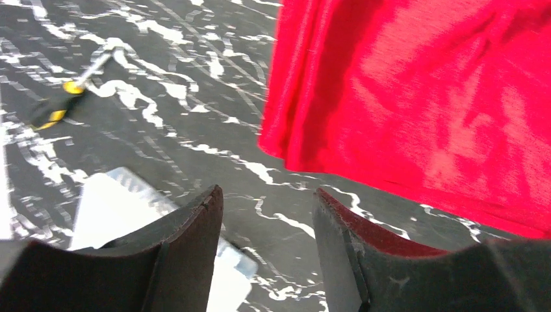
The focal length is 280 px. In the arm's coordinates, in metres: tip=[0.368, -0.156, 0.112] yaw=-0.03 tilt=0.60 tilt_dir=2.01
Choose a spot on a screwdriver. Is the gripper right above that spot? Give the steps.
Screwdriver: pixel (51, 108)
Going straight down, the gripper lands at: (300, 144)
Error right in the image ~ -0.279 m
Error up in the image ~ 0.014 m
Image right, in the arm's axes = (cos(yaw), sin(yaw)) = (cos(-0.03), sin(-0.03)) = (1.000, -0.030)
Image up, in the arm's axes = (-sin(yaw), cos(yaw)) = (0.030, 1.000)
Move = error right * image right + error up * image up = -0.279 * (1.000, -0.030) + 0.014 * (0.030, 1.000) = (-0.279, 0.022) m
Goal = tip + move = (0.368, -0.156) + (-0.279, 0.022) = (0.089, -0.134) m
Distance to move = sqrt((-0.279)**2 + 0.022**2) = 0.280 m
Lined up (within 0.02 m)? 0.280 >= 0.02, so no
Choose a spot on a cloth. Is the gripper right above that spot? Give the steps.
Cloth: pixel (408, 108)
Going straight down, the gripper lands at: (300, 144)
Error right in the image ~ 0.077 m
Error up in the image ~ 0.032 m
Image right, in the arm's axes = (cos(yaw), sin(yaw)) = (cos(-0.03), sin(-0.03)) = (1.000, -0.030)
Image up, in the arm's axes = (-sin(yaw), cos(yaw)) = (0.030, 1.000)
Move = error right * image right + error up * image up = 0.077 * (1.000, -0.030) + 0.032 * (0.030, 1.000) = (0.078, 0.030) m
Goal = tip + move = (0.368, -0.156) + (0.078, 0.030) = (0.446, -0.126) m
Distance to move = sqrt(0.078**2 + 0.030**2) = 0.084 m
Lined up (within 0.02 m)? 0.084 >= 0.02, so no
